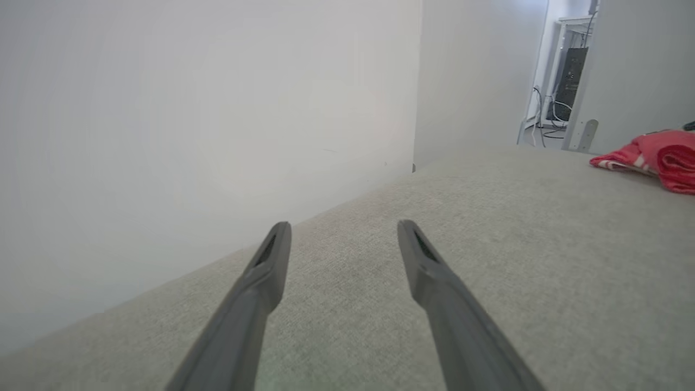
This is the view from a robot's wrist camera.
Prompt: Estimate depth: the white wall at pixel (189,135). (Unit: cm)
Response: 31.5 cm, roughly.

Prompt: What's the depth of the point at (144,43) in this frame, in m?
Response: Approximately 0.255 m.

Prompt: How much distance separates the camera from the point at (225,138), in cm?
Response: 34.4 cm or so.

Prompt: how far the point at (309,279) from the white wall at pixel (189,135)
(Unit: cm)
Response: Estimated: 22.9 cm.

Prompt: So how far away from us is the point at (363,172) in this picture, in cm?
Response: Estimated at 53.6 cm.

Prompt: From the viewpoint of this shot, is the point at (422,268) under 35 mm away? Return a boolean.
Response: False

